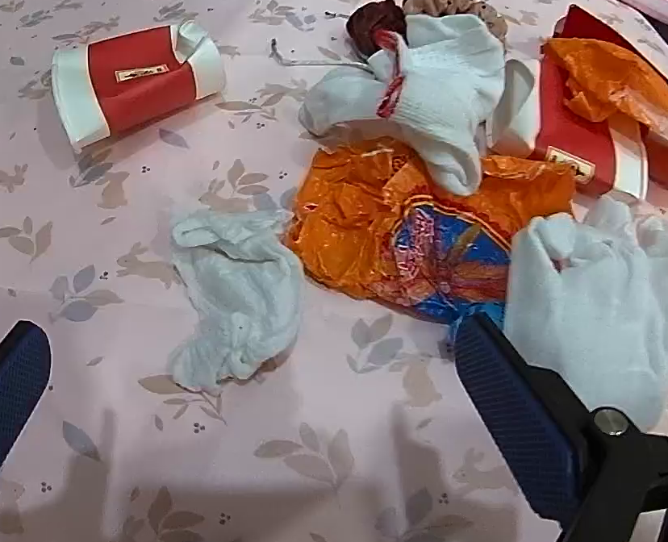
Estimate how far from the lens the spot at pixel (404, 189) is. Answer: 20.9 centimeters or so.
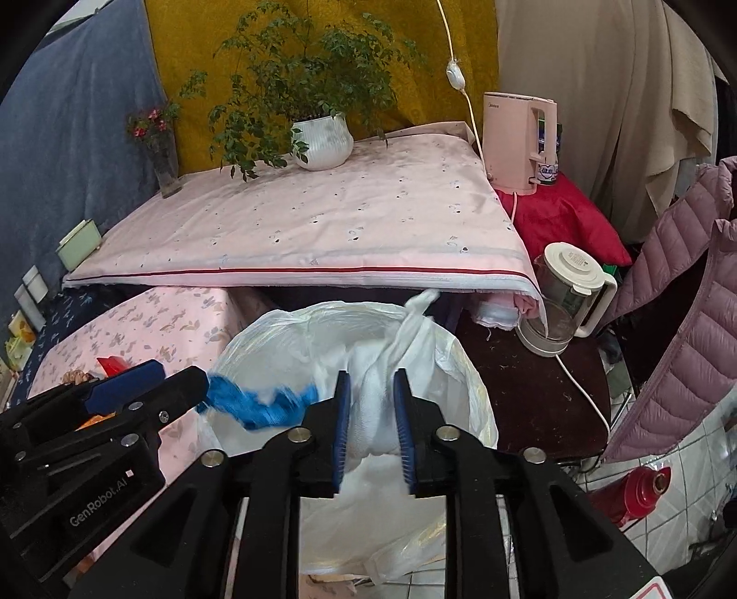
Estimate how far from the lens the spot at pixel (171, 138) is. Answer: 79.7 centimeters or so.
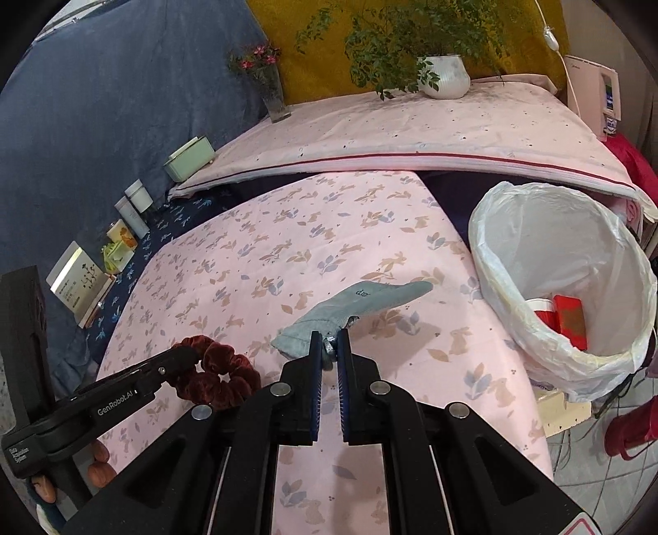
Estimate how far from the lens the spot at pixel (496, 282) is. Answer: 18.1 centimeters or so.
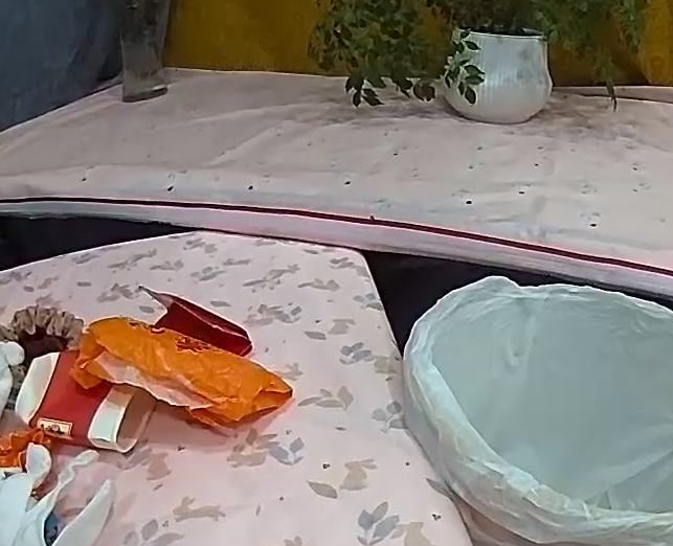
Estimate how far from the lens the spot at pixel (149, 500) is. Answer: 34.1 centimeters or so.
